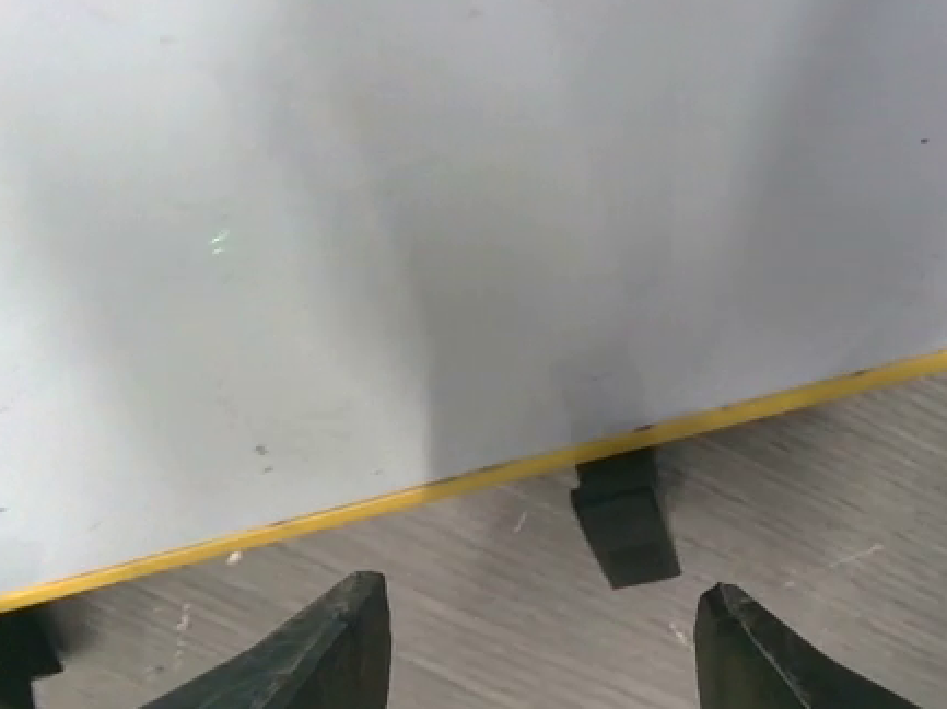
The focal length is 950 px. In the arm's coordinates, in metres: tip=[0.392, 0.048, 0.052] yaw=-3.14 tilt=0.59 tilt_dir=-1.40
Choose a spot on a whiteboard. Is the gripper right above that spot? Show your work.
Whiteboard: pixel (167, 248)
Where the gripper would land: (566, 523)
Error right in the picture ≈ -0.039 m
Error up in the picture ≈ 0.055 m
Picture right, in the arm's axes = (cos(yaw), sin(yaw)) = (cos(-3.14), sin(-3.14)) = (-1.000, -0.002)
Picture up, in the arm's axes = (-sin(yaw), cos(yaw)) = (0.002, -1.000)
Move = error right × picture right + error up × picture up = -0.039 × (-1.000, -0.002) + 0.055 × (0.002, -1.000) = (0.039, -0.055) m
New position = tip + move = (0.392, 0.048) + (0.039, -0.055) = (0.431, -0.007) m
Distance to move = √(0.039² + (-0.055)²) = 0.067 m
Lined up (within 0.02 m)? 0.067 ≥ 0.02, so no
